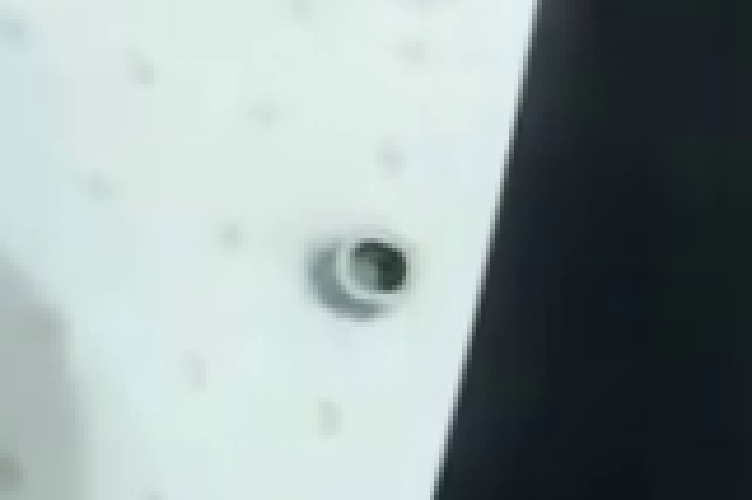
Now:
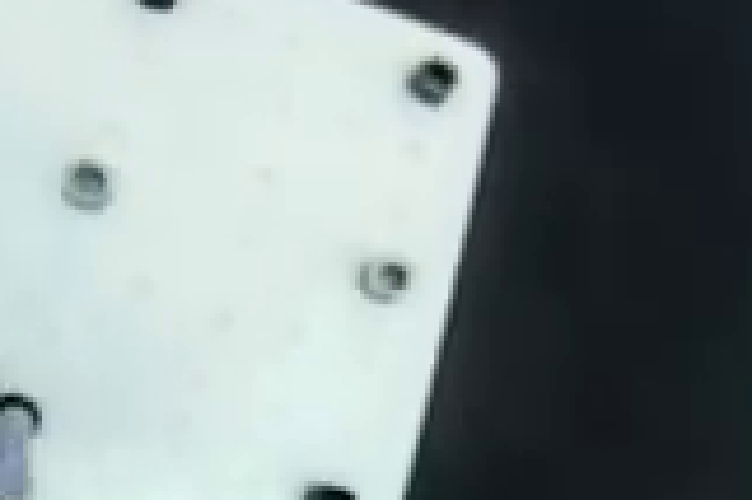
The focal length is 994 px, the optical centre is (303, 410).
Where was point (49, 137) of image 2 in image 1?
out of view
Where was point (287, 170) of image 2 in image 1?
[189, 74]
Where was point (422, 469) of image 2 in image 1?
out of view
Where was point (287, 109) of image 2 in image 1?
out of view
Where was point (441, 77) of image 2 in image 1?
out of view
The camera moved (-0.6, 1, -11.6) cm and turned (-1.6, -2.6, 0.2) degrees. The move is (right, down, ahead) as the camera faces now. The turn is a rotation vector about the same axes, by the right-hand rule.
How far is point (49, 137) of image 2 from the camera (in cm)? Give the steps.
In image 1: out of view, so can't triangulate
Estimated depth ≈ 24.0 cm
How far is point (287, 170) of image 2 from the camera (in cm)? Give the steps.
In image 1: (189, 74)
Lens distortion: too large to triangulate
Estimated depth ≈ 25.4 cm
